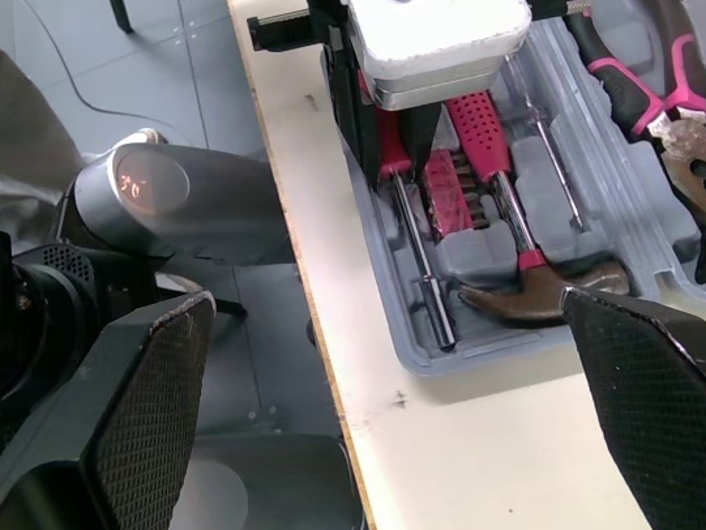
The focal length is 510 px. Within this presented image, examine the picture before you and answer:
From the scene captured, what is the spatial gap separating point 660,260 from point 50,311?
0.990ft

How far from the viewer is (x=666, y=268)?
0.231 meters

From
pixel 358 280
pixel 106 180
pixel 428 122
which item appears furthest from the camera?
pixel 106 180

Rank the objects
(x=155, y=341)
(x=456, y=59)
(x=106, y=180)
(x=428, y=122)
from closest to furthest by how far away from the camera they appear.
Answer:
(x=155, y=341), (x=456, y=59), (x=428, y=122), (x=106, y=180)

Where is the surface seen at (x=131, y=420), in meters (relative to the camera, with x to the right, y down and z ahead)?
(-0.028, 0.020, 0.065)

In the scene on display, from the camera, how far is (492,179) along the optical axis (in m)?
0.263

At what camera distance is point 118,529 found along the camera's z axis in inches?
2.40

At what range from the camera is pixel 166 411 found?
0.248 ft

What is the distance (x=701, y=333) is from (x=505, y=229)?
0.183 m

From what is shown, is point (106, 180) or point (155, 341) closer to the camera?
point (155, 341)

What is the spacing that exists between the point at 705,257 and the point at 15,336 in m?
0.320

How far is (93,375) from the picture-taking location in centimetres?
6.6

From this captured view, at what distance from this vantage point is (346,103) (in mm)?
230

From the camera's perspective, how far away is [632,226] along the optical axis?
24.0 centimetres

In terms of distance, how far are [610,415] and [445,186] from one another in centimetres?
18.6

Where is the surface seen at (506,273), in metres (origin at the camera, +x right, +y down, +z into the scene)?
(0.074, 0.004, 0.248)

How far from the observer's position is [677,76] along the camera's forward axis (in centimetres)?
25.8

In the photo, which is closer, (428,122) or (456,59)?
(456,59)

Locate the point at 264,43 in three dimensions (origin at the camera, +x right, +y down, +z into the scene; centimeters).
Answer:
(-3.8, -9.5, 21.9)

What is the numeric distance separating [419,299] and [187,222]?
0.229 m

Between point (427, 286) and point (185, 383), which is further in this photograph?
point (427, 286)

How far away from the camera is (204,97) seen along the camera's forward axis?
1.195 m

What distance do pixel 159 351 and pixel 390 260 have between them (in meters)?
0.192
